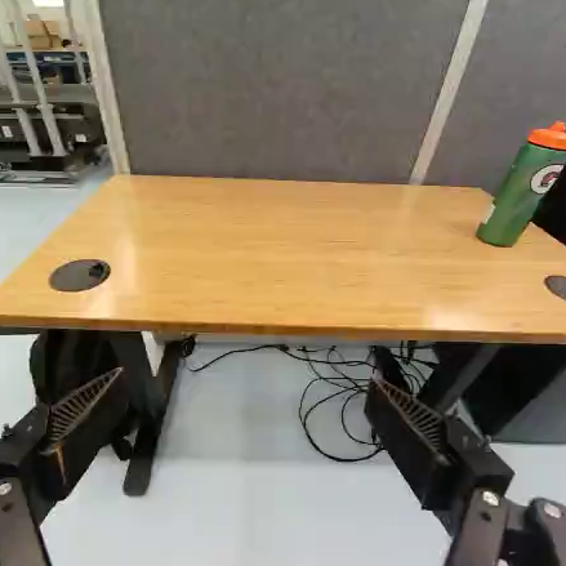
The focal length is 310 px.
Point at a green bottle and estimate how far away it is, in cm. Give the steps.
Pixel: (517, 197)
Endpoints: (507, 174), (544, 194)
Apparent size = √((544 - 507)² + (194 - 174)²) = 42 px
Actual size ≈ 7.2 cm
Distance from the camera = focal length × actual size / apparent size = 310 × 7.2 / 42 = 53.1 cm
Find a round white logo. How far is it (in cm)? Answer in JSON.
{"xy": [546, 179], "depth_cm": 51.9}
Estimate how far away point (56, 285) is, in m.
0.47
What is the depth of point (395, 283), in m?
0.52
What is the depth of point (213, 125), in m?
0.81
